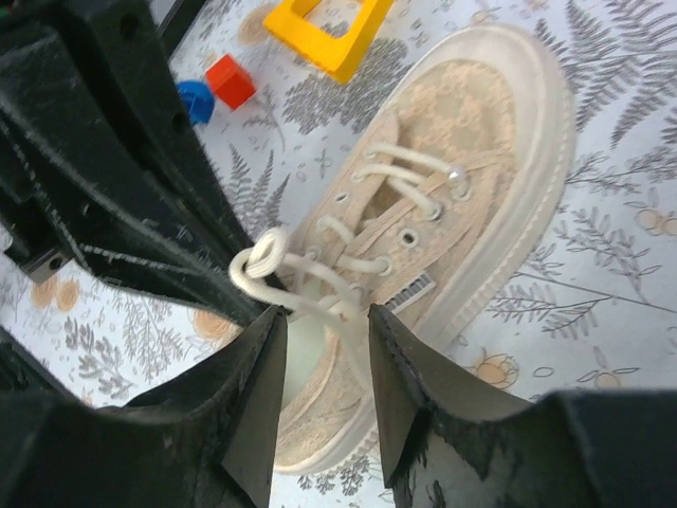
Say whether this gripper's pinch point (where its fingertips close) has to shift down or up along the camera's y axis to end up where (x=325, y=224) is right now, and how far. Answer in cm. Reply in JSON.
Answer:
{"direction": "up", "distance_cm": 3.3}

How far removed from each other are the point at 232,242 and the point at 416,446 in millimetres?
112

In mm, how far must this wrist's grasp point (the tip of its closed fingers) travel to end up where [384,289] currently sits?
51

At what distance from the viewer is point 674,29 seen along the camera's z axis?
0.229 metres

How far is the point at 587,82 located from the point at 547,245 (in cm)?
9.1

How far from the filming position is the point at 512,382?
21.7 centimetres

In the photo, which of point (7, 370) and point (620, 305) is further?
point (7, 370)

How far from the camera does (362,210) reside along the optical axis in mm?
202

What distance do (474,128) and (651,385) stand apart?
136mm

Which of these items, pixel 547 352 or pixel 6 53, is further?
pixel 547 352

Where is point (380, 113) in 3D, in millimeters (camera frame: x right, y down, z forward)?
(22, -73, 240)

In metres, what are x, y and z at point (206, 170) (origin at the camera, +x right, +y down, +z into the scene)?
(-0.047, -0.029, 0.161)

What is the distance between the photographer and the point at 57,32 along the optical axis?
0.120 meters

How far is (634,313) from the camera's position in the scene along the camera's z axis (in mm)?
203

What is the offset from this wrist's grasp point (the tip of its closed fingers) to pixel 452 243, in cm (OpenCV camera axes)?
(5.2, -2.4, 4.7)

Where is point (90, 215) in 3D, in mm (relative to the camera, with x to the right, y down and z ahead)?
(-92, -14, 167)

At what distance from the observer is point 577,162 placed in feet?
0.762

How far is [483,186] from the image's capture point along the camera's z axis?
0.200m

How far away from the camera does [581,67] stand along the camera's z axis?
245mm

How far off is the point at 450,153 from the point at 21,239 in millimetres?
190

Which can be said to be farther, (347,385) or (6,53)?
(347,385)

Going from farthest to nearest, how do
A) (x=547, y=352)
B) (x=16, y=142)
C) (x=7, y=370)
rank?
(x=7, y=370), (x=547, y=352), (x=16, y=142)

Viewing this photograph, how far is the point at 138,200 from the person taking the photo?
5.72 inches

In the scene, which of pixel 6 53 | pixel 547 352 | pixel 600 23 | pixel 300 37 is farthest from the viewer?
pixel 300 37

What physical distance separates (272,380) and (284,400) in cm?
8.3

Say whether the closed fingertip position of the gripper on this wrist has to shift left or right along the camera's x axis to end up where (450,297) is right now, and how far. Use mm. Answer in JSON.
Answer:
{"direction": "right", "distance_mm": 53}

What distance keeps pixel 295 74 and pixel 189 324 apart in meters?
0.199
